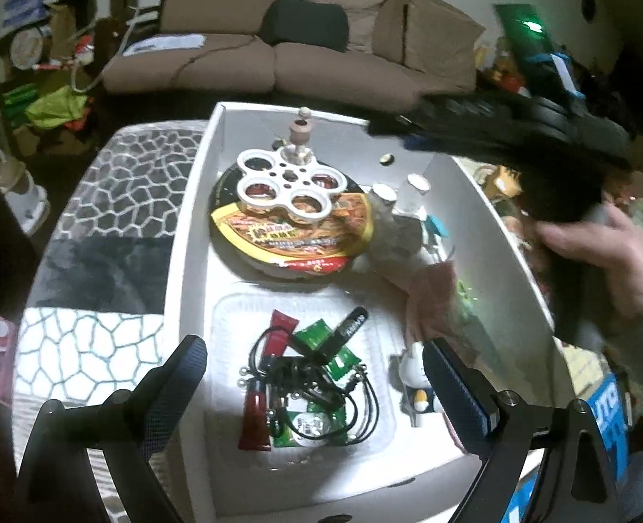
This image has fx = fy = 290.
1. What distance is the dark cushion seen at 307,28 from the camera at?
The camera is 0.920 metres from the dark cushion seen at 307,28.
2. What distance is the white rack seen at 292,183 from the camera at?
The camera is 0.265 metres from the white rack seen at 292,183.
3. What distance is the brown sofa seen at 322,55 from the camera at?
The camera is 0.887 metres from the brown sofa seen at 322,55.
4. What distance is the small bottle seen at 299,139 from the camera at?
The camera is 0.265 metres from the small bottle seen at 299,139.
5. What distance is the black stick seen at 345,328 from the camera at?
The camera is 0.241 metres from the black stick seen at 345,328.
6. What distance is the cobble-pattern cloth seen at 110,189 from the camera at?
The camera is 0.295 metres from the cobble-pattern cloth seen at 110,189.
